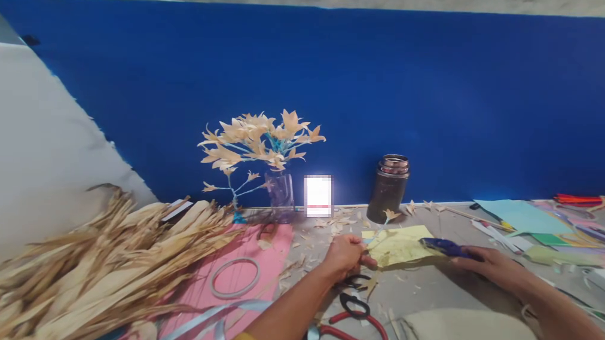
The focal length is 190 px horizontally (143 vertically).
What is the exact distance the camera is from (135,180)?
1.766 feet

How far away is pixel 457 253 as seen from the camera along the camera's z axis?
311 mm

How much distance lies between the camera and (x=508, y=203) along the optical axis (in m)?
0.53

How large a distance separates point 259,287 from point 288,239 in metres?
0.13

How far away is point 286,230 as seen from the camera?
505 mm

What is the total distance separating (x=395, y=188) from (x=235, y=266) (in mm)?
417

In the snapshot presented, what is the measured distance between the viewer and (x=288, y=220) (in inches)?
21.34

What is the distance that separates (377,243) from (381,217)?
0.09m

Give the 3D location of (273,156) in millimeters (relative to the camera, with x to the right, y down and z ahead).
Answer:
(-49, -30, 339)

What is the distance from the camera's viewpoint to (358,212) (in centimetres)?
55.5

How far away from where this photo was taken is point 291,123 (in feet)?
1.10

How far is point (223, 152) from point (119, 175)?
0.36 metres

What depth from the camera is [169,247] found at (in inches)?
15.65

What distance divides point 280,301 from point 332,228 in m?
0.25

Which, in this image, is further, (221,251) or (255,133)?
(221,251)

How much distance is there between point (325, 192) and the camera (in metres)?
0.55

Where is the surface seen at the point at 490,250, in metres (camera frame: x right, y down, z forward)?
(0.327, 0.189, 0.286)

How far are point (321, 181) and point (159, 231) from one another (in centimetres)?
40.3

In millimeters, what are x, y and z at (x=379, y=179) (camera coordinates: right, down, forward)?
(186, 31, 434)

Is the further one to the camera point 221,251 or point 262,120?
point 221,251
